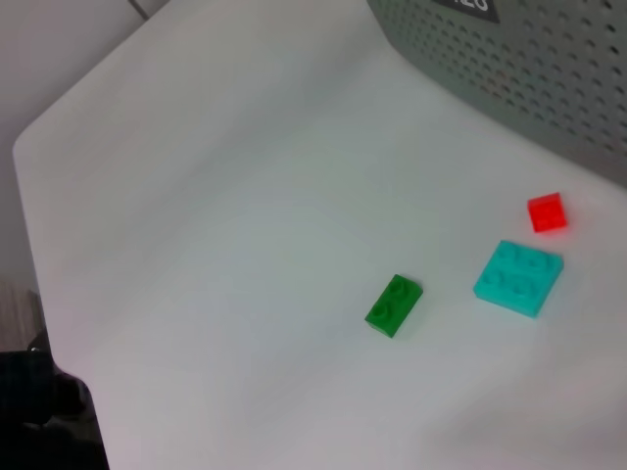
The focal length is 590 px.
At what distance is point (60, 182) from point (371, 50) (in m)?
0.342

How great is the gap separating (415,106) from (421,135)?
2.8 cm

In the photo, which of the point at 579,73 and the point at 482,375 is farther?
the point at 482,375

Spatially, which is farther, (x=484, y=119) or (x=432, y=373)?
(x=484, y=119)

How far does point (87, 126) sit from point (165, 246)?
25.1cm

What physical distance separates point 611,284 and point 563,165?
75 mm

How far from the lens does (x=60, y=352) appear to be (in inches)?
17.75

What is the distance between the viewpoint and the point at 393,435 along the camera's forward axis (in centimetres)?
28.8

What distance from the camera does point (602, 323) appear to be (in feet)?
0.878

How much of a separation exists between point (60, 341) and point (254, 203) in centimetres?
18.5

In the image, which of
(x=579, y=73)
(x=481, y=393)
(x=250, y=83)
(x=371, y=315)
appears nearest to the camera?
(x=579, y=73)

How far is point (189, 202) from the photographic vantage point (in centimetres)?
47.2

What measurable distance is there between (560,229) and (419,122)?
12.8 centimetres

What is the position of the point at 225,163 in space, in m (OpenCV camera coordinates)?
(-0.075, -0.060, 0.475)

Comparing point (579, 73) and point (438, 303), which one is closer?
point (579, 73)

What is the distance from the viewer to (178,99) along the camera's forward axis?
1.863 ft

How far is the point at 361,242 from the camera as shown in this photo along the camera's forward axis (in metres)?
0.361

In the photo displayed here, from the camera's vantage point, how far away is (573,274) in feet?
0.938

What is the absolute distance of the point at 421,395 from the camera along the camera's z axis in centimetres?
29.1

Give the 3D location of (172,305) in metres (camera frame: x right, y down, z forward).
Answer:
(-0.103, 0.048, 0.416)

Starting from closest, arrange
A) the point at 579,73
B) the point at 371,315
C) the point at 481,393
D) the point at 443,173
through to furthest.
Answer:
the point at 579,73, the point at 481,393, the point at 371,315, the point at 443,173

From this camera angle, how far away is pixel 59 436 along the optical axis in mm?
1176

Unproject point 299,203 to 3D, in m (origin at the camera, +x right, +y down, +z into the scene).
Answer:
(-0.014, -0.024, 0.408)
